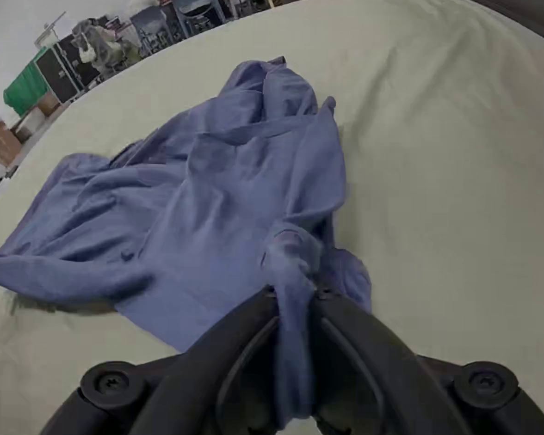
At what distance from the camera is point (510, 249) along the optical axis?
146mm

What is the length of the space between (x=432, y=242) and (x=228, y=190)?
16.2 cm

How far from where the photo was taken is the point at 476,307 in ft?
0.460

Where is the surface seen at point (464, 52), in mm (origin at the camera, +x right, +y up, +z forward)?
(313, 257, 288)

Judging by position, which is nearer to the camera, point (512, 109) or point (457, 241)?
point (457, 241)

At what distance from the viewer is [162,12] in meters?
2.378

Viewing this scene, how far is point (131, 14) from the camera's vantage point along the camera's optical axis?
2287 mm

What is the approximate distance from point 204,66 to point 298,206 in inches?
23.70

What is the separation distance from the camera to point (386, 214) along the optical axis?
206 mm

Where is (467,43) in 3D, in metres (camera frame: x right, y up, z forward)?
(0.340, 0.289, 0.297)

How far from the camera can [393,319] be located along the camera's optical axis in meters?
0.162

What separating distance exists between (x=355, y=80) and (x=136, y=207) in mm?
330

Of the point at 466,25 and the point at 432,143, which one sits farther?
the point at 466,25

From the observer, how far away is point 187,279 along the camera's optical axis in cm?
17.3

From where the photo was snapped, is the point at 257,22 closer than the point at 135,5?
Yes

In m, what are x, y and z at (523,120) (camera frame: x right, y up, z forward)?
(0.284, 0.095, 0.190)

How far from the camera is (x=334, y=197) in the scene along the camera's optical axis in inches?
6.84

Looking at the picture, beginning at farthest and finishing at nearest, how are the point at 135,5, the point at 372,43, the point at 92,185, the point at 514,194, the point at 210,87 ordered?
the point at 135,5 > the point at 210,87 > the point at 372,43 > the point at 92,185 > the point at 514,194

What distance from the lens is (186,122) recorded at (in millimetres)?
343

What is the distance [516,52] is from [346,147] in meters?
0.381

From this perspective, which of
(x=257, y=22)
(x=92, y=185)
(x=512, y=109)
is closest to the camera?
(x=512, y=109)

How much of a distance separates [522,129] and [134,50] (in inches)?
181.36

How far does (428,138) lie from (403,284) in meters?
0.157
